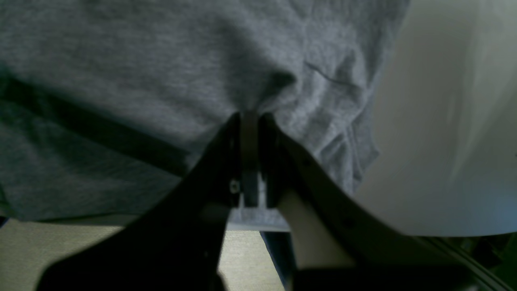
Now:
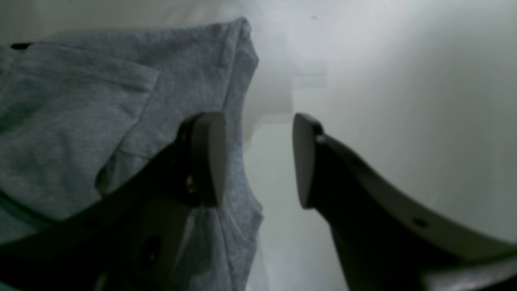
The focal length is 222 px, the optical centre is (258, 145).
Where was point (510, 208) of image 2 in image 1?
[462, 160]
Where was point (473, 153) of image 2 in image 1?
[458, 104]
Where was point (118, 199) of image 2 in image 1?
on the gripper
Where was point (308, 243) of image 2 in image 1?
hidden
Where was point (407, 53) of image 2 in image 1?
out of view
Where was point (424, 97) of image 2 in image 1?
[445, 30]
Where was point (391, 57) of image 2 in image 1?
out of view
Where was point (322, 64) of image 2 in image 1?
out of view
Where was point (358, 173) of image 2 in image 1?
on the gripper
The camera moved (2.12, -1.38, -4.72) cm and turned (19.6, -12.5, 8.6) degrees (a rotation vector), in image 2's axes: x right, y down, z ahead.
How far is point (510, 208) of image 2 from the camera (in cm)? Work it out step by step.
In image 1: (462, 160)
Lens distortion: too large to triangulate
Estimated depth ≈ 23.1 cm
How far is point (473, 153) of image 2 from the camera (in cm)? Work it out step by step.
In image 1: (458, 104)
Lens distortion: small
Corrected for the turn = (458, 104) rotated by (-19.6, 12.5, -8.6) degrees = (554, 139)
Disparity in x = 554 − 473 = 81 px
Pixels from centre = 554 − 258 = 296 px
Depth = (focal length × move right − pixels from centre × move ahead) / disparity = (222 × 2.12 − 296 × (-4.72)) / 81 = (470.64 − (-1397.12)) / 81 = 1867.76 / 81 = 23.1 cm
